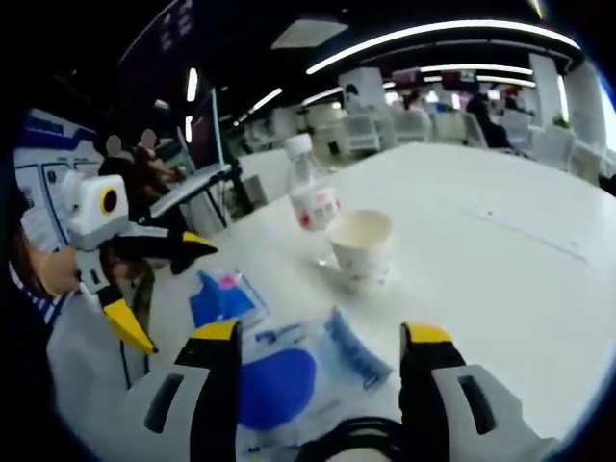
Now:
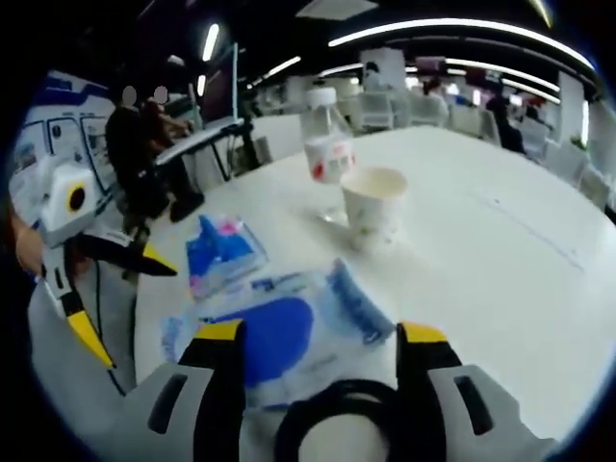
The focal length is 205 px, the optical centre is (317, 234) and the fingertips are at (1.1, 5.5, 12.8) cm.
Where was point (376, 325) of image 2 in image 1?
[374, 369]
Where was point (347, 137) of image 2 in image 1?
[331, 178]
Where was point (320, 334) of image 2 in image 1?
[323, 381]
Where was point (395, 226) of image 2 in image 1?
[385, 268]
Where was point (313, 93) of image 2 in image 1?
[290, 142]
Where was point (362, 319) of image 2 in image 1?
[361, 365]
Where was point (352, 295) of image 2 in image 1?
[350, 342]
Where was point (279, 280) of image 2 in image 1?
[281, 331]
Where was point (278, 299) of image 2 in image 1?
[281, 351]
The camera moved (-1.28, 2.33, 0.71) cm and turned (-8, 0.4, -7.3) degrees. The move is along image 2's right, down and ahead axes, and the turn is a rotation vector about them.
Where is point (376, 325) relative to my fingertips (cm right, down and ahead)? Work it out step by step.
Match in image 1: (374, 369)
Lens distortion: large, but it has little effect on this depth
Corrected for the turn = (374, 369) rotated by (8, -0.4, 7.3) degrees = (354, 336)
Shift in x = 354 - 376 = -22 px
Pixels from centre = 354 - 317 = 37 px
Depth = (focal length * move right - pixels from centre * move ahead) / shift = (205 * (-1.28) - 37 * 0.71) / (-22) = (-262.4 - 26.27) / (-22) = -288.67 / (-22) = 13.1 cm
Right of the camera ≈ 4.2 cm
Down from the camera ≈ 6.4 cm
Offset = (right, down, depth) - fingertips = (4.2, 6.4, 13.1) - (1.1, 5.5, 12.8) = (3.1, 0.9, 0.3) cm
Would closing now pinch that exact spot? maybe
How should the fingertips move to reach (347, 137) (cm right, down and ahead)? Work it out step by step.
Match in image 1: (331, 178)
Lens distortion: too large to triangulate
Depth by eye ≈ 22.1 cm
Right of the camera ≈ 3.6 cm
Down from the camera ≈ -11.5 cm
Offset = (right, down, depth) - fingertips = (3.6, -11.5, 22.1) - (1.1, 5.5, 12.8) = (2.5, -17.0, 9.3) cm
Would closing now pinch that exact spot? no
